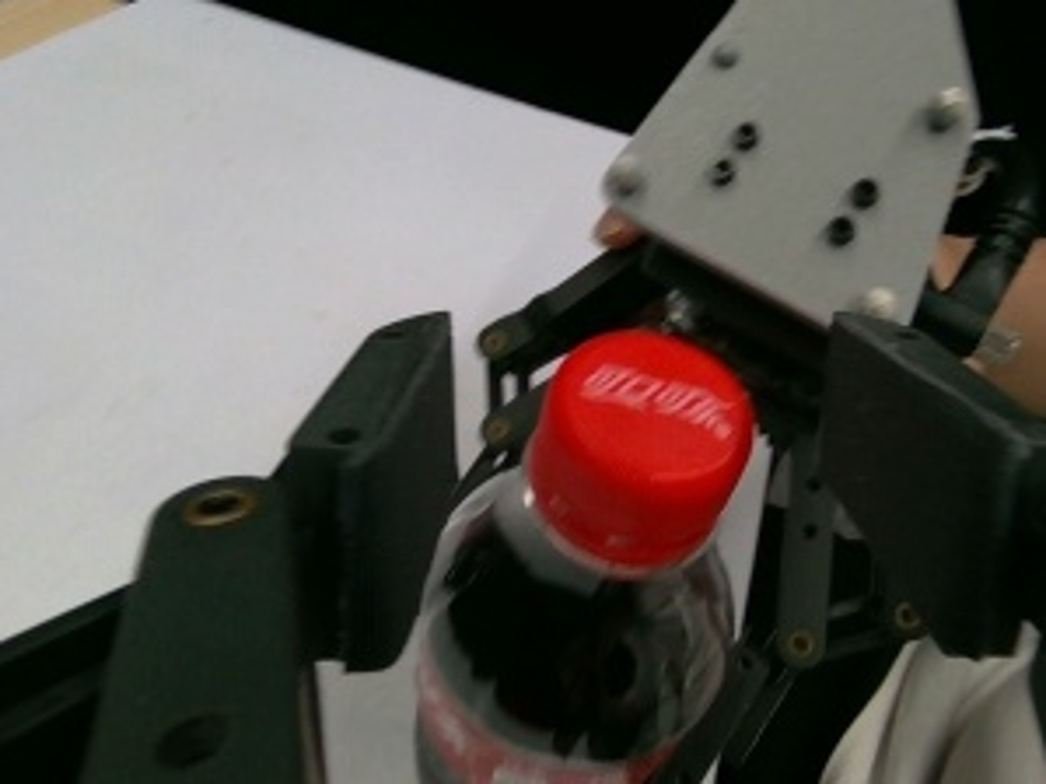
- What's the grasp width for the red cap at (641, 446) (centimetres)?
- 2.9cm
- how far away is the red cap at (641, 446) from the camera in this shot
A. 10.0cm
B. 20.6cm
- A
